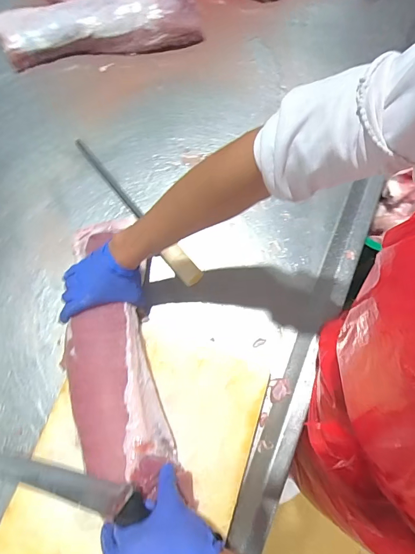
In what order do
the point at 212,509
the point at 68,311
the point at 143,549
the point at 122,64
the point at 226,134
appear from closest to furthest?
1. the point at 143,549
2. the point at 212,509
3. the point at 68,311
4. the point at 226,134
5. the point at 122,64

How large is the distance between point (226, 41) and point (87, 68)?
333mm

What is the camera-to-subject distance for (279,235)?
661mm

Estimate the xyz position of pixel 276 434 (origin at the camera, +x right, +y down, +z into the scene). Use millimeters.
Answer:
(102, 235, 529)

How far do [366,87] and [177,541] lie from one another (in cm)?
46.0

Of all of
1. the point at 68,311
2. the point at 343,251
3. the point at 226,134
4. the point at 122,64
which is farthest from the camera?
the point at 122,64

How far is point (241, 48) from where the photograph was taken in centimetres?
82.9

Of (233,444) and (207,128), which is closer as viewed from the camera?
(233,444)

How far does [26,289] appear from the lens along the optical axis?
0.644 m

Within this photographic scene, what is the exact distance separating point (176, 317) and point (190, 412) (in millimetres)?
156

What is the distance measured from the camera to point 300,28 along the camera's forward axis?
852 millimetres

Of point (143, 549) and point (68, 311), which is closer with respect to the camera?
point (143, 549)

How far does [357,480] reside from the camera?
386mm

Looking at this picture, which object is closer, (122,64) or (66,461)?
(66,461)

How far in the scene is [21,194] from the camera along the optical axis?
71.8cm

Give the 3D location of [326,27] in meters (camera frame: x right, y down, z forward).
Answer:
(0.287, -0.605, 0.859)

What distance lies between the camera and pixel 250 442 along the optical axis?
0.520 m

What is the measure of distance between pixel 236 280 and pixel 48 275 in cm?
34.3

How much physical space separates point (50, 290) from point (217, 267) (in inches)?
11.94

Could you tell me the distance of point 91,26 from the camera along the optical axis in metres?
0.788

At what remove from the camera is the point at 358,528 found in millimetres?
406

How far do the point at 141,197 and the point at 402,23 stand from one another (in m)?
0.792

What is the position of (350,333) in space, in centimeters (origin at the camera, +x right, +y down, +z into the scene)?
(13.7, 5.4, 34.0)
